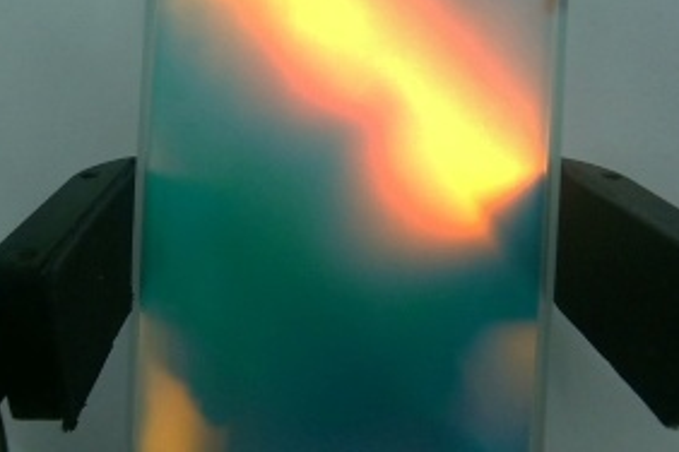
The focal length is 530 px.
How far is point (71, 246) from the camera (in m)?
0.066
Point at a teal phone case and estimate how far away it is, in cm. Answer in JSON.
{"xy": [347, 174], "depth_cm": 8.0}
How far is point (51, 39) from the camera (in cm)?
12.3
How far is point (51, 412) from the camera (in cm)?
6.6
